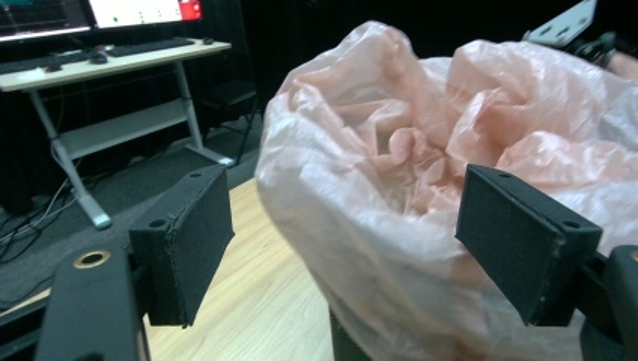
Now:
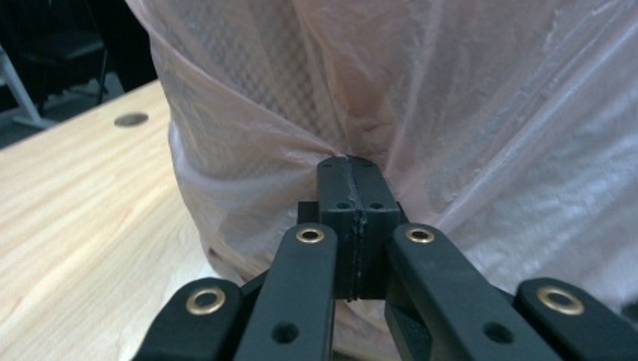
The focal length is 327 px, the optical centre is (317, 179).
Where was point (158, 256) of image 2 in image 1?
[289, 327]
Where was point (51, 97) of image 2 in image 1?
[212, 129]
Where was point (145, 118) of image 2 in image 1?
hidden
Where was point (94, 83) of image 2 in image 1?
[242, 119]
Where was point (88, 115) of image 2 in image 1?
[247, 183]
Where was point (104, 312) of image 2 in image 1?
out of view
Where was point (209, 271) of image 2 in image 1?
[321, 353]
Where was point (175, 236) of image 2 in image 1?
[301, 312]
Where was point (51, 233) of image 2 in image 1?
[222, 289]
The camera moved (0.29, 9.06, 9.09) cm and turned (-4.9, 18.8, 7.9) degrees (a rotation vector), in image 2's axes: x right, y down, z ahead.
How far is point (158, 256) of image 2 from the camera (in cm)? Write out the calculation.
In image 1: (289, 327)
Lens distortion: small
Without the rotation = (289, 327) rotated by (4.9, -18.8, -7.9) degrees = (198, 314)
Parallax in y = 314 - 256 = 58 px
Pixels from centre = 314 - 179 = 135 px
Depth = (focal length * move down - pixels from centre * move ahead) / parallax = (327 * 9.06 - 135 * 9.09) / 58 = (2962.62 - 1227.15) / 58 = 1735.47 / 58 = 29.9 cm
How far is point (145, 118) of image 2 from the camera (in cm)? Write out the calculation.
In image 1: hidden, so can't triangulate
Depth: about 51.5 cm
